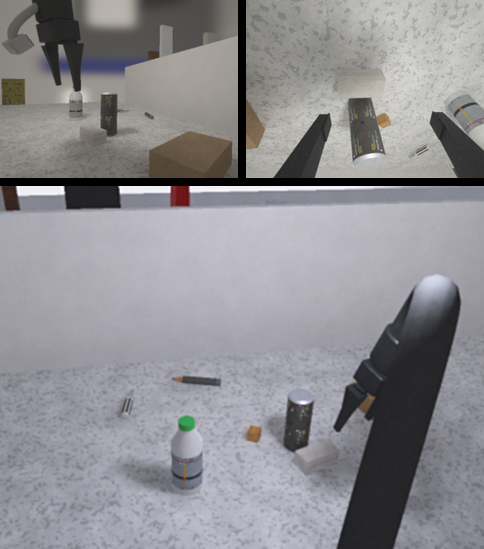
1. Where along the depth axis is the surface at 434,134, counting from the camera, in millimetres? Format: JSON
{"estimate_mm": 489}
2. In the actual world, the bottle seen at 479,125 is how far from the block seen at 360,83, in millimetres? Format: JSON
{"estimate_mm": 256}
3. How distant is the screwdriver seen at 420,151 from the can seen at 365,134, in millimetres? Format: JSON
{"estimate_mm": 415}
